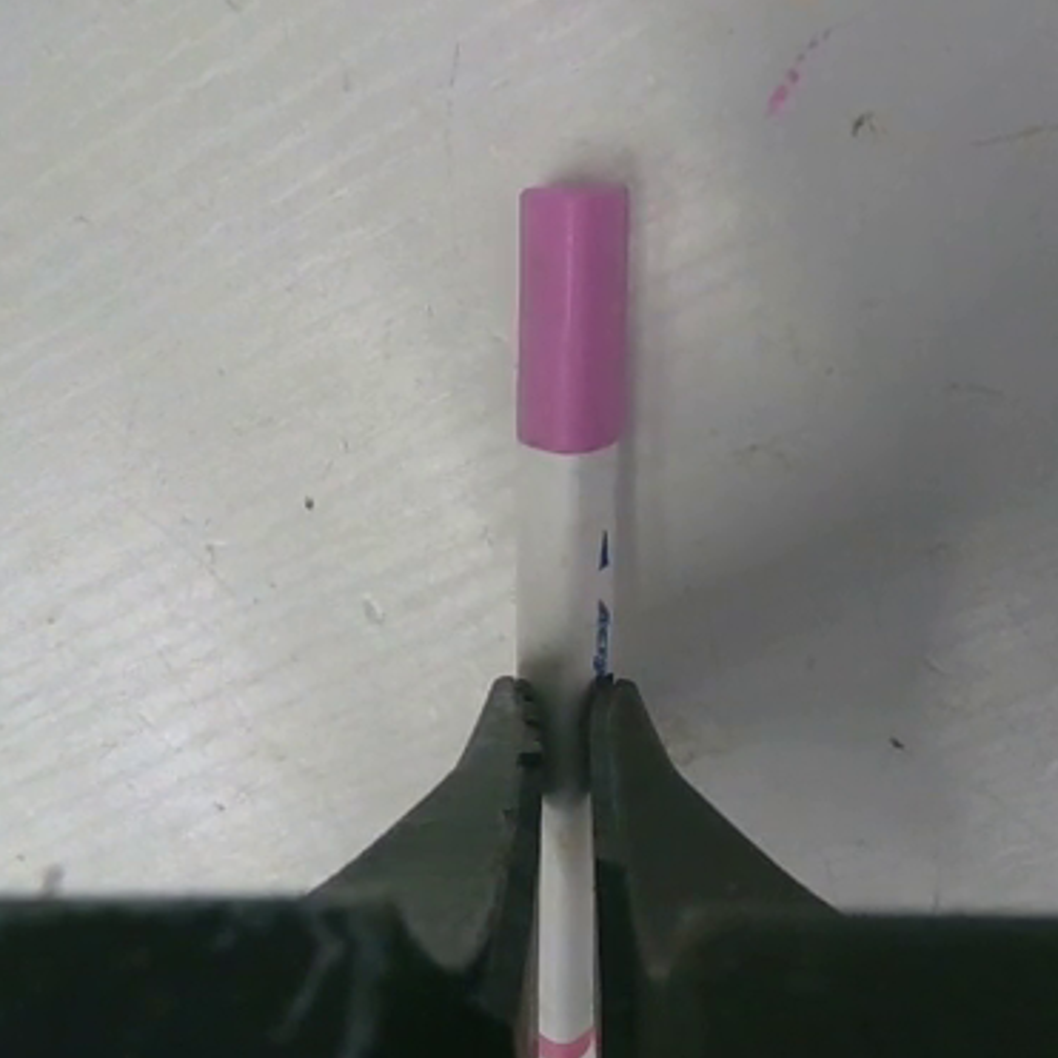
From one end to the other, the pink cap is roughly 3 centimeters.
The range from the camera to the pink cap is 13 centimeters.
